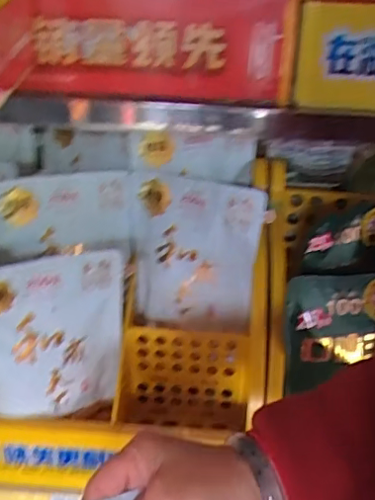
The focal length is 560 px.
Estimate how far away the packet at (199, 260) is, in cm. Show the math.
Edge pixels: (199, 179), (199, 327)
Physical size ≈ 18.0 cm
Size in the image = 327 - 179 = 148 px
Depth = focal length × physical size / size in the image = 560 × 18.0 / 148 = 68.1 cm
